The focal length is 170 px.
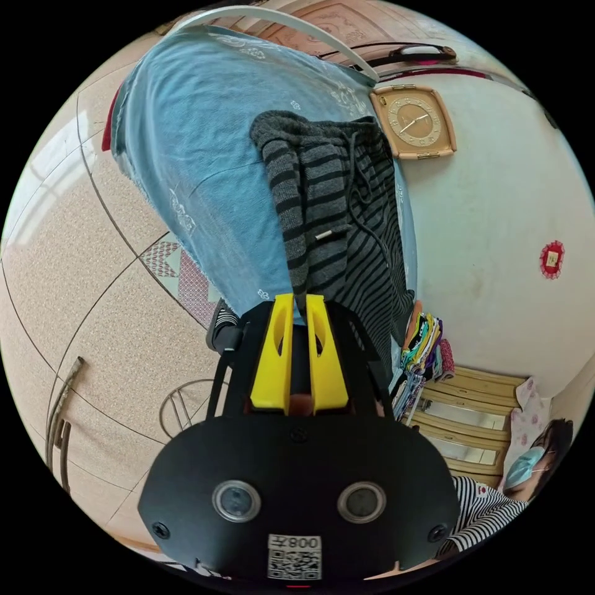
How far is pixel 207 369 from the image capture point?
88.0 cm

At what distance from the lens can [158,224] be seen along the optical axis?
2.049ft

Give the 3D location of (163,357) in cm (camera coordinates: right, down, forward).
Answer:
(-68.8, 27.5, 69.8)

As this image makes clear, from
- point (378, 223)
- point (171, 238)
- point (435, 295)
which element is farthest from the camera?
point (435, 295)

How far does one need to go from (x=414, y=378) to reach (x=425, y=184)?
4.397 feet

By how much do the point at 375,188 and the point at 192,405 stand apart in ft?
4.067

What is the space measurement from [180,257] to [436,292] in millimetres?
1923

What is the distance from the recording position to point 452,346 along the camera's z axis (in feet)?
5.039

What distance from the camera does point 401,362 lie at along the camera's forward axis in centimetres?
119.9

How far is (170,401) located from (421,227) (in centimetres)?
189.7

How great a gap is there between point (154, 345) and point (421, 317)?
1863 mm

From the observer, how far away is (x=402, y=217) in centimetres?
77.2

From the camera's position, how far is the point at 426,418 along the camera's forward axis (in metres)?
1.659

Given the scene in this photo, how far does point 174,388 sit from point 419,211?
185.6 centimetres

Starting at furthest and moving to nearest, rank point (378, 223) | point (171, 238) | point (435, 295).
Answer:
point (435, 295) → point (171, 238) → point (378, 223)

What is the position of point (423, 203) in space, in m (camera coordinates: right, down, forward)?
(0.832, -0.668, 0.884)

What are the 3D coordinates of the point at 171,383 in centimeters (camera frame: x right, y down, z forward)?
(-66.9, 42.4, 70.8)

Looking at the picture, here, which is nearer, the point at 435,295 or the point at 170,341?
the point at 170,341

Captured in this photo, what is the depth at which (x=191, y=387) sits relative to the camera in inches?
29.53

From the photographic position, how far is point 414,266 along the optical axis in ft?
3.641

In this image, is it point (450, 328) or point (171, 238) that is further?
point (450, 328)

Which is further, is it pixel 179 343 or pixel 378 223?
pixel 179 343

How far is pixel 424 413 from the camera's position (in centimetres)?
170.9
